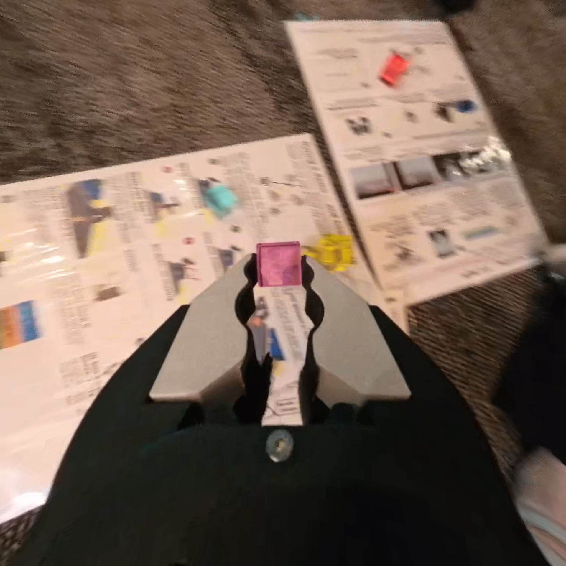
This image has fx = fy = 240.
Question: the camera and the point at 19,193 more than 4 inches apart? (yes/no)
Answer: yes

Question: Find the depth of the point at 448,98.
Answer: 36.9 centimetres

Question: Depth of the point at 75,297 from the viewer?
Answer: 22.7 centimetres

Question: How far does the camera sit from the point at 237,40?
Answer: 32.3 centimetres

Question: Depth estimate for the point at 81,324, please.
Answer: 22.3 centimetres

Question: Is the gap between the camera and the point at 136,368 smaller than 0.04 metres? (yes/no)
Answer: no

